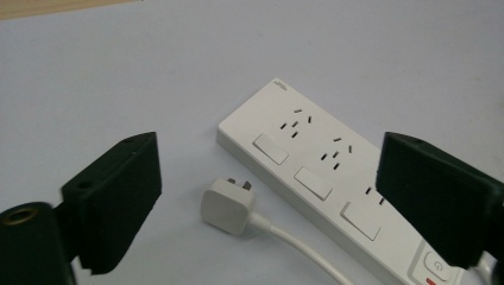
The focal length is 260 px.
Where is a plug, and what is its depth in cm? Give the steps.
Location: (228, 200)
Edge pixels: (202, 198), (251, 211)
Size in the image = √((251 - 202)² + (211 - 198)²) = 51 px
Actual size ≈ 3.7 cm
Distance = focal length · actual size / size in the image = 260 · 3.7 / 51 = 18.9 cm
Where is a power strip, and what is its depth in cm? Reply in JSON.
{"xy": [301, 151], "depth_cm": 21.9}
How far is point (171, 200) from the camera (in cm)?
21.0
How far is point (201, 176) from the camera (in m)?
0.223
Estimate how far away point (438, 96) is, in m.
0.303
